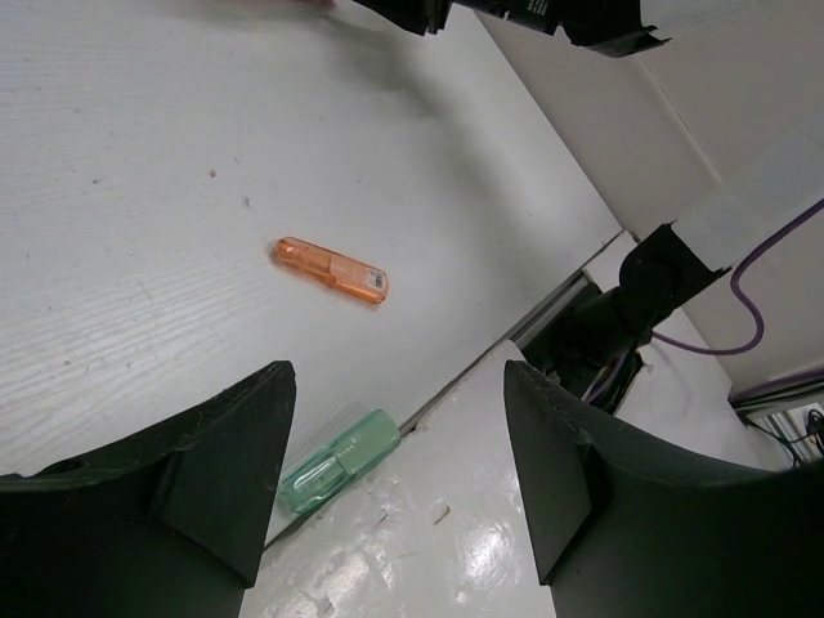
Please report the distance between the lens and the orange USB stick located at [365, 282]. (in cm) 35.2
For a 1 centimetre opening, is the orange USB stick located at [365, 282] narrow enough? Nope.
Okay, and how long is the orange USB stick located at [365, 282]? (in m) 0.084
